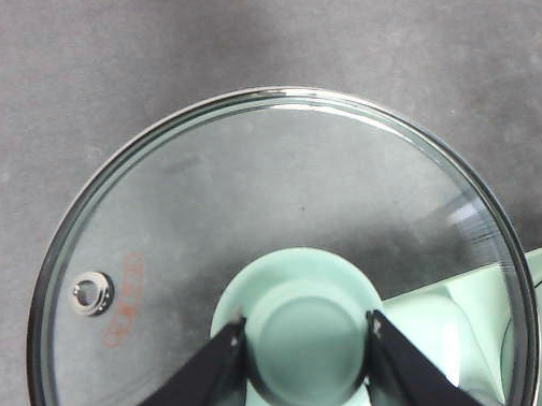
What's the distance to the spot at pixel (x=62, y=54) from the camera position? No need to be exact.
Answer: 41 cm from the camera.
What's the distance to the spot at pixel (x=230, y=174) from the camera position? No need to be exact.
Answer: 39 cm from the camera.
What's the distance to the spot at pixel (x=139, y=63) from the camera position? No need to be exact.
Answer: 41 cm from the camera.
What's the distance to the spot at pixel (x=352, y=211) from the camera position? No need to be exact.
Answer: 39 cm from the camera.
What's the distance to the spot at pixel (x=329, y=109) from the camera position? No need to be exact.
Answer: 17 cm from the camera.
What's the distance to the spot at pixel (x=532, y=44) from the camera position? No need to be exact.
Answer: 43 cm from the camera.
